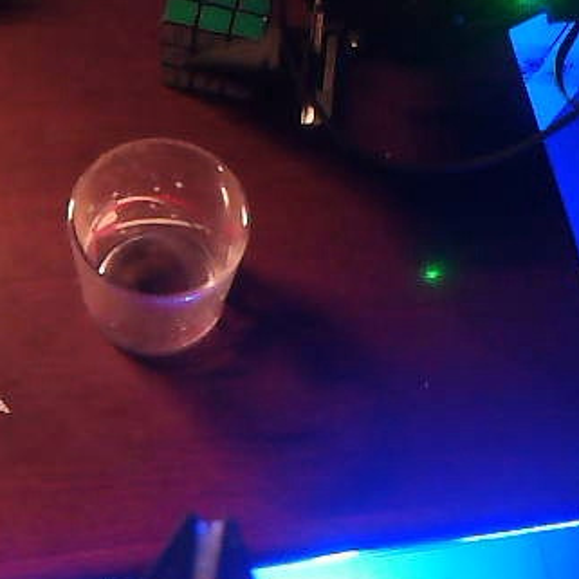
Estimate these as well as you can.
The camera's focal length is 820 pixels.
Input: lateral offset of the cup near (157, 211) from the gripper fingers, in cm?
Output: 6.2 centimeters to the left to line up with the cup near (157, 211).
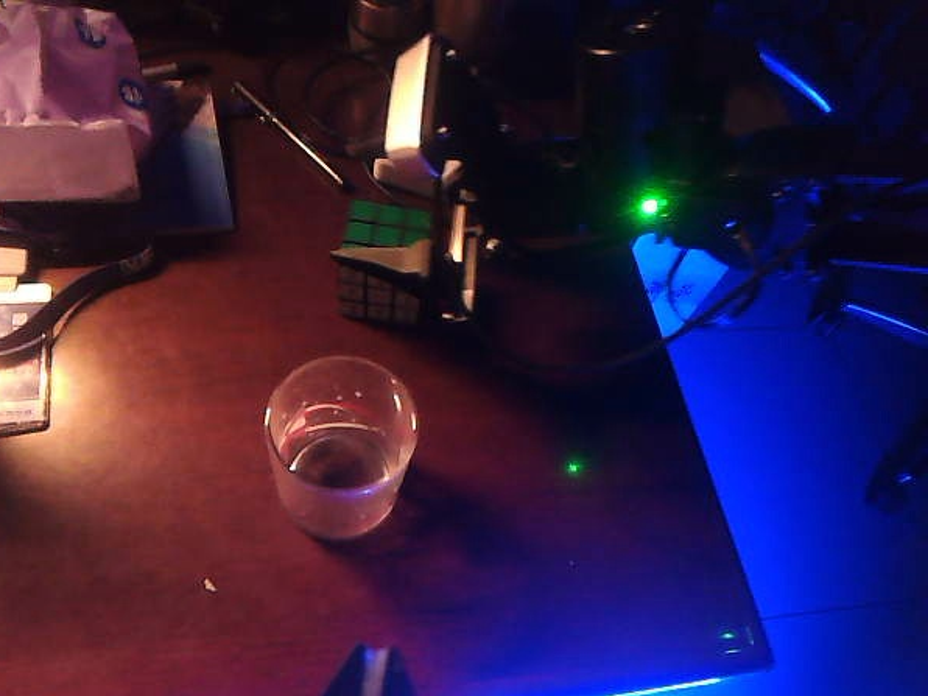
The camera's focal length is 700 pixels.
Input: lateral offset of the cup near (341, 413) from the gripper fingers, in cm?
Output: 5.6 centimeters to the left to line up with the cup near (341, 413).
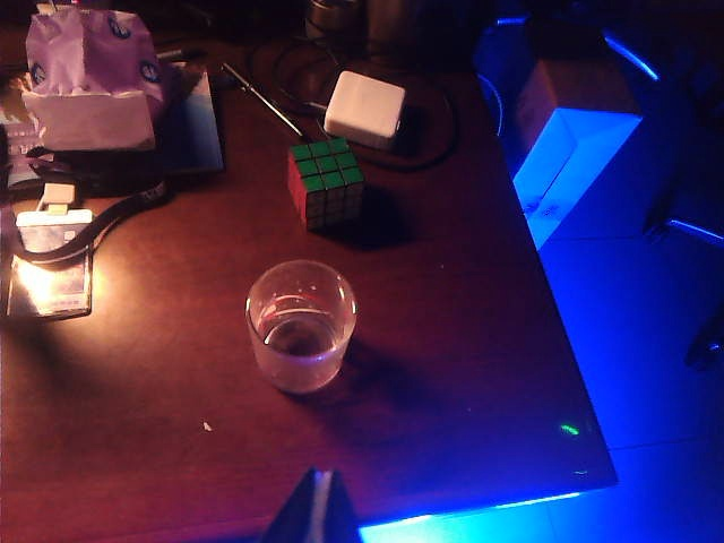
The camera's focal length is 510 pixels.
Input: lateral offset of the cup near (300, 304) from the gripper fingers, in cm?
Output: 5.5 centimeters to the left to line up with the cup near (300, 304).
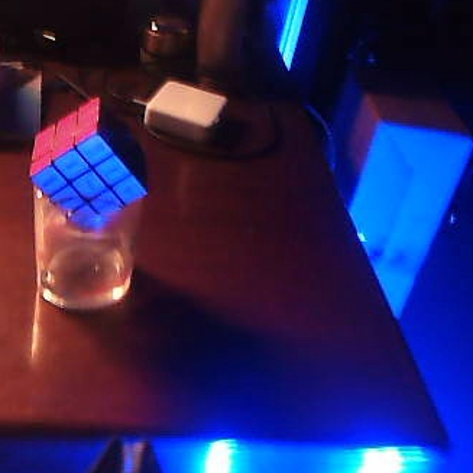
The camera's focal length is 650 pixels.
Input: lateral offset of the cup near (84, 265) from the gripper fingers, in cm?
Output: 7.4 centimeters to the left to line up with the cup near (84, 265).
